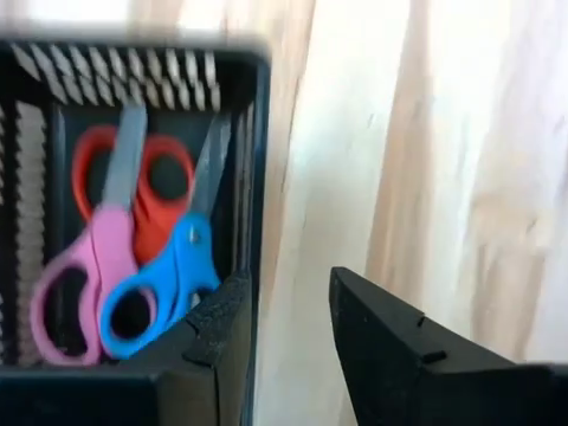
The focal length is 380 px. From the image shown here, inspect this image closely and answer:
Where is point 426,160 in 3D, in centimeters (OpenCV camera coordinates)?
(6.6, -2.5, 18.5)

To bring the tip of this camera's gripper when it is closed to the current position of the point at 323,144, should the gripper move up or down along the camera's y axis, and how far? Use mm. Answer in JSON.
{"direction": "up", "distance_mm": 52}

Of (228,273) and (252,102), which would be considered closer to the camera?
(252,102)

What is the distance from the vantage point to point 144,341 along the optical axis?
0.506 ft

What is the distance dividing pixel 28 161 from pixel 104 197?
35mm

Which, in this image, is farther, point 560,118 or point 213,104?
point 560,118

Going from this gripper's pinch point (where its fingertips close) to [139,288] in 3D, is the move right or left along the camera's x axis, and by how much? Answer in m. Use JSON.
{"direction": "left", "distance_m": 0.063}

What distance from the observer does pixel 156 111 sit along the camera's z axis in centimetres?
16.9

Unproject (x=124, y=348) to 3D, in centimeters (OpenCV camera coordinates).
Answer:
(-6.6, 5.6, 15.3)

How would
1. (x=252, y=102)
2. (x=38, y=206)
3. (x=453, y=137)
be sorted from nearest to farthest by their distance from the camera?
1. (x=252, y=102)
2. (x=38, y=206)
3. (x=453, y=137)

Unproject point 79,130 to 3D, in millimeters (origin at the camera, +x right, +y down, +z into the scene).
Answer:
(-93, -38, 168)

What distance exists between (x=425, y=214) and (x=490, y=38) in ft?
0.280

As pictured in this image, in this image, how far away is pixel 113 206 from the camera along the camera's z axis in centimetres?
15.7

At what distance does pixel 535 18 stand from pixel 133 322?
22.7 centimetres

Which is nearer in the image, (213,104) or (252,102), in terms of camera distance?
(252,102)

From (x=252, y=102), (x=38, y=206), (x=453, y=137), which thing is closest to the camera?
(x=252, y=102)

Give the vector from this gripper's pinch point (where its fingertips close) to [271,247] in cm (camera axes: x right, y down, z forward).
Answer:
(-0.8, -0.3, 7.3)

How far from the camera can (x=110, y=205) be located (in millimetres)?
158

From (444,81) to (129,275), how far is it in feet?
0.544

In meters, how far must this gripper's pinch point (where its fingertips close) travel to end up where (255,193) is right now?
0.033

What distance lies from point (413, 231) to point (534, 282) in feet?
0.218

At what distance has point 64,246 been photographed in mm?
172

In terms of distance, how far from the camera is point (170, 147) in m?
0.168

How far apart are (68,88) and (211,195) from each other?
0.245 feet

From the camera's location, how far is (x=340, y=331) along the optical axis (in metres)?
0.096

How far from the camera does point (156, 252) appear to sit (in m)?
0.163

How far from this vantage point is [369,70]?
178 millimetres
